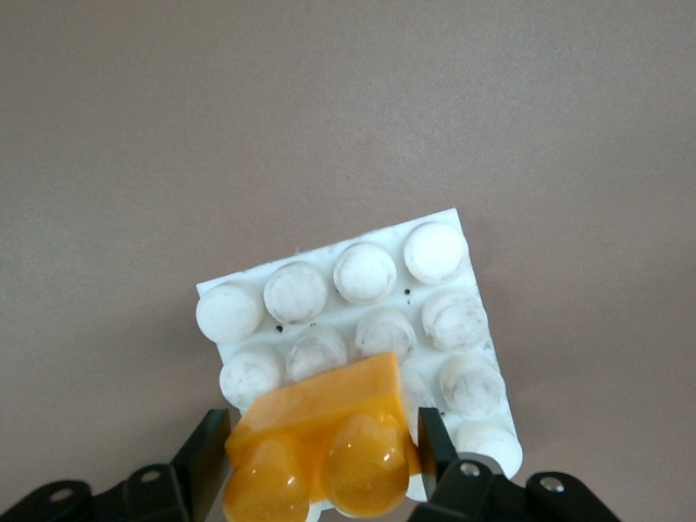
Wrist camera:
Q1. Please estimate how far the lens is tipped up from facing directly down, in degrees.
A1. 7

